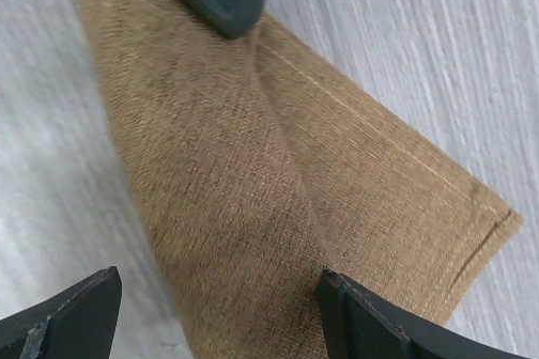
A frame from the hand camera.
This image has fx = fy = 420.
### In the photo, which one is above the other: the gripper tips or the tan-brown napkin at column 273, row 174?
the tan-brown napkin at column 273, row 174

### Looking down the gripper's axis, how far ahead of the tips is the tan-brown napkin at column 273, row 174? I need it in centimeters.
2.8

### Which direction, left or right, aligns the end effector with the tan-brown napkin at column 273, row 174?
right

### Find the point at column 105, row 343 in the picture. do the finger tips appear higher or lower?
higher

